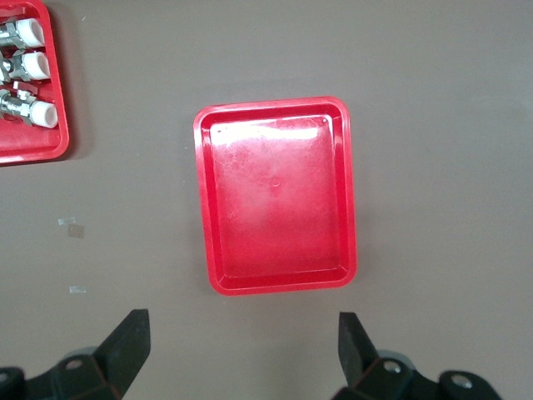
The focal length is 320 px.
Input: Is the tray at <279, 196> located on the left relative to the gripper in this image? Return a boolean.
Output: False
